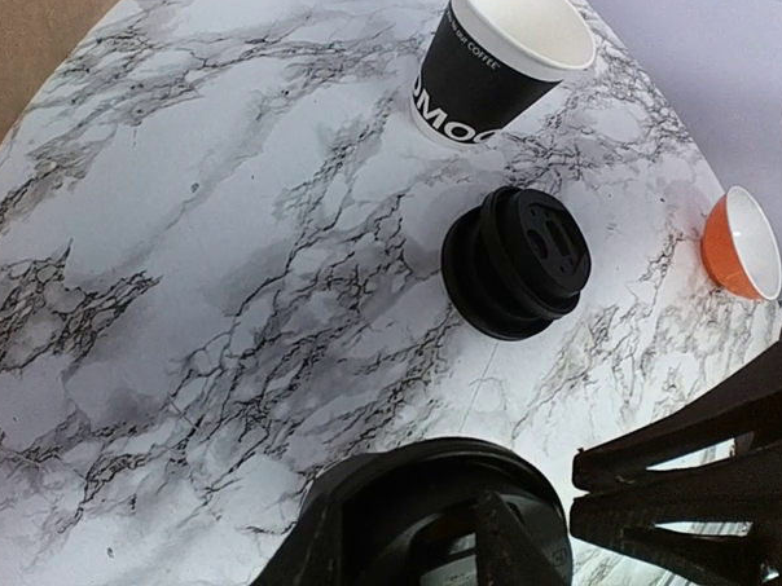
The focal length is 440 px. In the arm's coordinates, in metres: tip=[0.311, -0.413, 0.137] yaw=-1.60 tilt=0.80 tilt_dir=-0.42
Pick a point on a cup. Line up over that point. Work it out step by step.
Cup: at (509, 36)
Going straight down, the gripper lands at: (405, 509)
Offset right in the picture ≈ 0.062 m
Offset up in the picture ≈ 0.188 m
Picture right, in the arm's axes = (cos(yaw), sin(yaw)) = (cos(-1.60), sin(-1.60)) = (-0.029, -1.000)
Picture up, in the arm's axes = (-sin(yaw), cos(yaw)) = (1.000, -0.029)
Move = offset right * picture right + offset up * picture up = 0.062 * (-0.029, -1.000) + 0.188 * (1.000, -0.029) = (0.186, -0.067) m
Target = tip + move = (0.311, -0.413) + (0.186, -0.067) = (0.497, -0.480) m
Length of the move = sqrt(0.186^2 + (-0.067)^2) = 0.198 m
Already lined up (within 0.02 m)? 0.198 >= 0.02, so no
